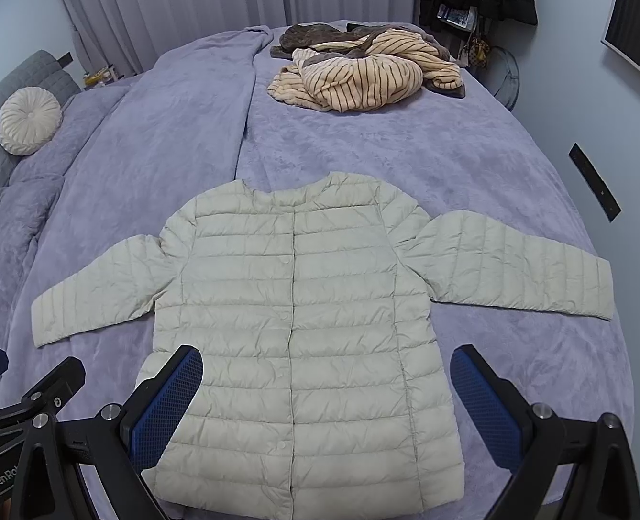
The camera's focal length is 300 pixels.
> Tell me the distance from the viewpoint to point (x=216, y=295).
The camera is 0.423 m from point (x=216, y=295).
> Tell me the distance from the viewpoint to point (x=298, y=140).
The camera is 0.622 m from point (x=298, y=140).
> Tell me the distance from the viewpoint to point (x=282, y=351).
The camera is 0.367 m from point (x=282, y=351).
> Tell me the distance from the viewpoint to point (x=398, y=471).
The camera is 0.273 m from point (x=398, y=471).
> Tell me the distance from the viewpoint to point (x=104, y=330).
The camera is 0.418 m from point (x=104, y=330).
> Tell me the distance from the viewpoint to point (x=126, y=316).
The camera is 0.417 m from point (x=126, y=316).
